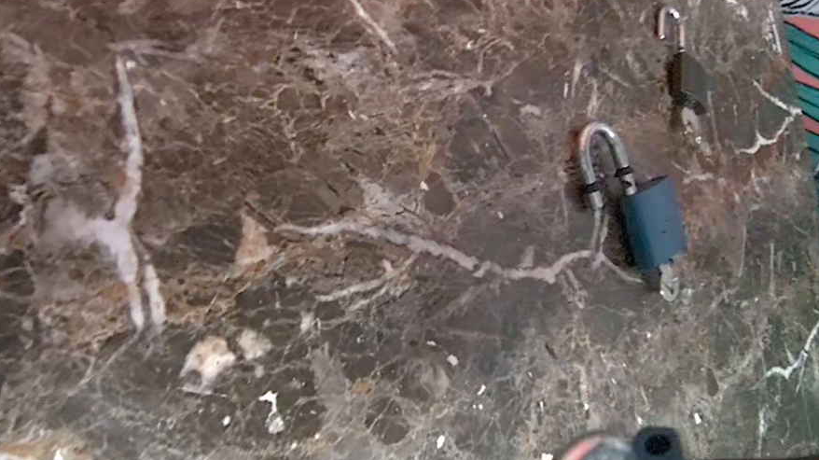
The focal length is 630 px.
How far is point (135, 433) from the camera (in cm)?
16.6
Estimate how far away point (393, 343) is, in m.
0.228
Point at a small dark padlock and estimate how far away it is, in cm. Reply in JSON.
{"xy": [690, 82], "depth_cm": 41.4}
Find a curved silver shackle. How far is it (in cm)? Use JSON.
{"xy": [597, 452], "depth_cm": 11.9}
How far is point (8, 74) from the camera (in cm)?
15.7
